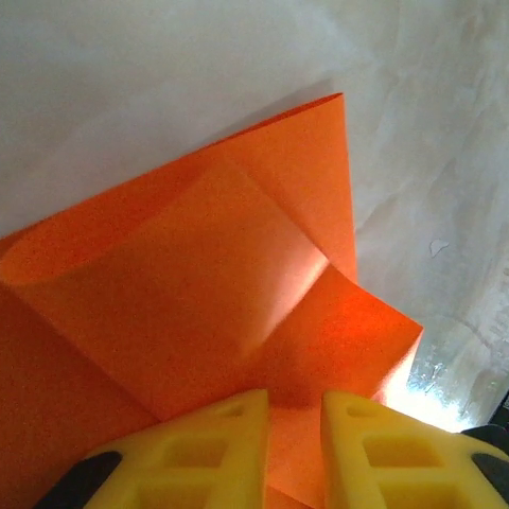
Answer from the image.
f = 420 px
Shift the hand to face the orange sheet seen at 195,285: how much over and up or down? left 1.7 cm; up 3.7 cm
